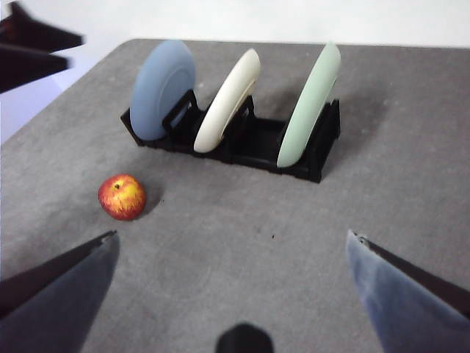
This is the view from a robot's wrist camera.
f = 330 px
Question: Is the apple closer to the image's left edge than to its right edge?
Answer: Yes.

Question: Suppose a sheet of paper hides the photo's right half. Would most of the apple be hidden?
Answer: No.

